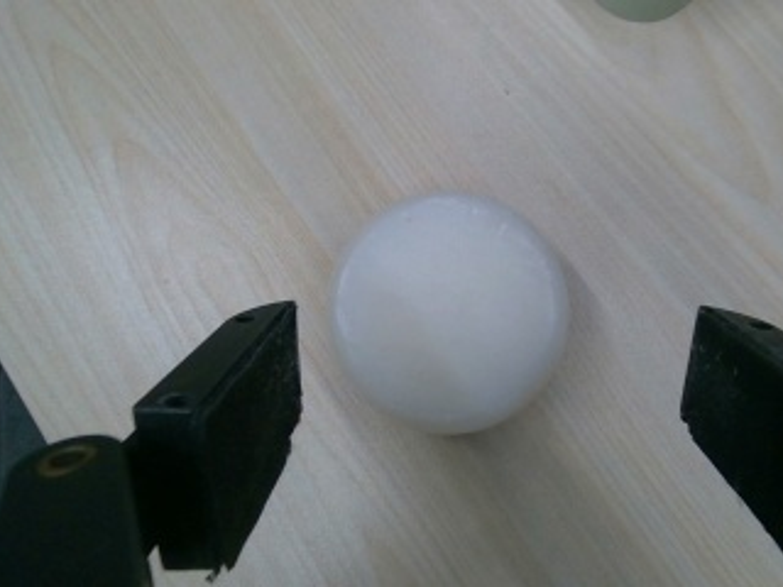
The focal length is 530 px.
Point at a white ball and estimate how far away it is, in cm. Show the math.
Pixel: (449, 289)
Edges: (451, 194), (451, 431)
Size in the image = 431 − 194 = 237 px
Real size ≈ 6.2 cm
Distance from the camera = focal length × real size / size in the image = 530 × 6.2 / 237 = 13.9 cm
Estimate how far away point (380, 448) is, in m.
0.164
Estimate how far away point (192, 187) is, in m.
0.176
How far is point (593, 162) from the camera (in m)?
0.177
